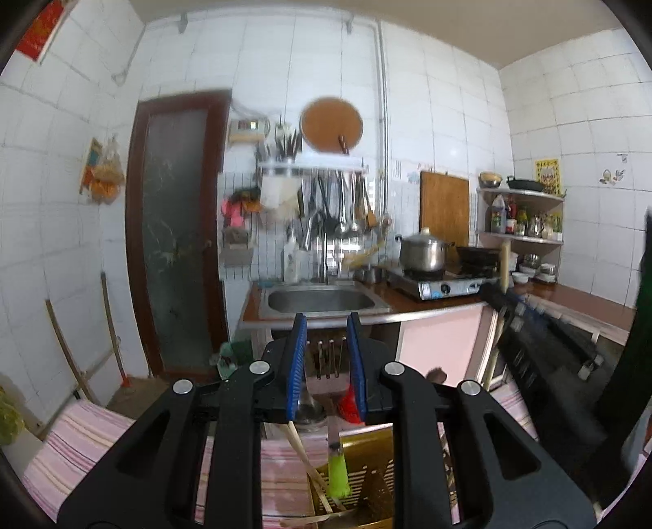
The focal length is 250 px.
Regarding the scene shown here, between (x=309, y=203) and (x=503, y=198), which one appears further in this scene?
(x=503, y=198)

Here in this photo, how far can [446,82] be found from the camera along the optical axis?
1.44 metres

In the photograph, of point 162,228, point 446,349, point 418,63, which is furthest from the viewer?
point 418,63

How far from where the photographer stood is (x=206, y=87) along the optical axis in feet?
3.72

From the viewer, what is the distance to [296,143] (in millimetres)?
1285

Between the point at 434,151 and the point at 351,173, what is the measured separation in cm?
65.8

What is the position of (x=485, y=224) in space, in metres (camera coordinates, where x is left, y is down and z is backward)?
(-1.217, -0.260, -1.629)

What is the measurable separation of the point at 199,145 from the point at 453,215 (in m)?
1.69

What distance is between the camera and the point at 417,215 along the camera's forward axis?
4.998 ft

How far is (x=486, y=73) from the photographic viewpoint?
1507 mm

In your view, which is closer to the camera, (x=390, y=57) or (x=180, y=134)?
(x=180, y=134)

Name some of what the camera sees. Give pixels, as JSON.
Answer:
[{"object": "green-handled fork", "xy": [336, 460]}, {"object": "yellow holder", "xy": [379, 472]}]

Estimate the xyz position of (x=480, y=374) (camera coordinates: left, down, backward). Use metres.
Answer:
(-0.895, 0.675, -1.148)

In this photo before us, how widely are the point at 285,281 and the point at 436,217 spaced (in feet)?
3.43

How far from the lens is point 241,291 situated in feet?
4.52

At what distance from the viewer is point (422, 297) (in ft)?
3.36

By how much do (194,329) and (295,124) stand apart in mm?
1378

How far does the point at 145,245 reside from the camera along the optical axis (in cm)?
123.8
